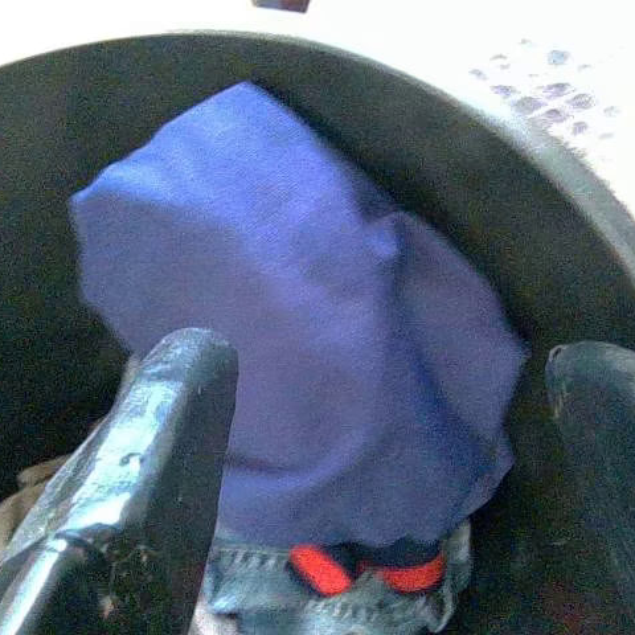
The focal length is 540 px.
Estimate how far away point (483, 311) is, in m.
0.156
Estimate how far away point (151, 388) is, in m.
0.071
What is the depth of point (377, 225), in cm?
14.9
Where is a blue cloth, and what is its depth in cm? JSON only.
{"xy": [237, 228], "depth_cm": 14.6}
